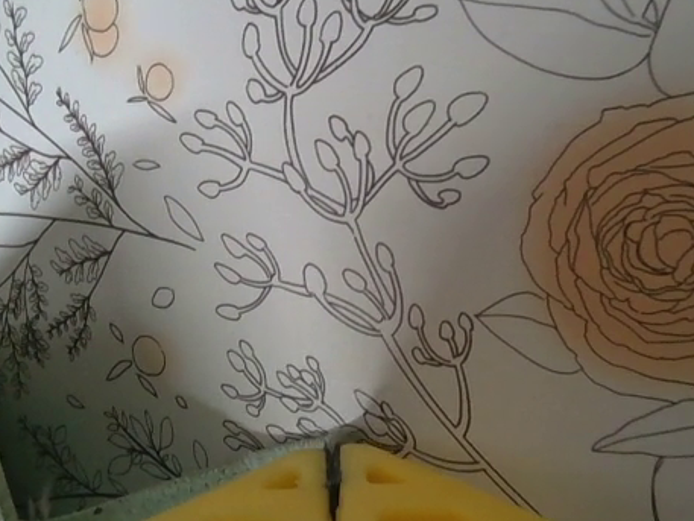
**How far into the scene is the point at x=175, y=299, counting from the camera in m? No need to be exact. Return JSON.**
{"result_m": 0.12}

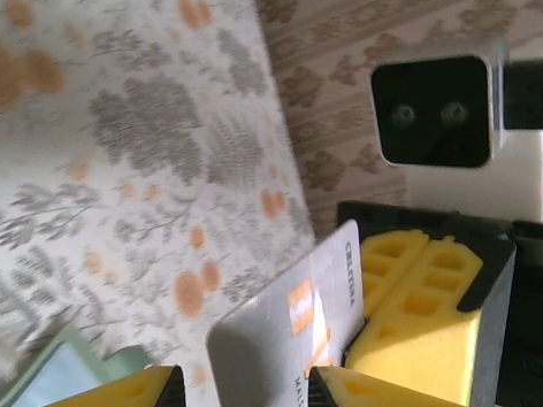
**How far into the scene is the point at x=267, y=14, counting from the camera in m? No need to be exact. Return JSON.**
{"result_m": 0.75}

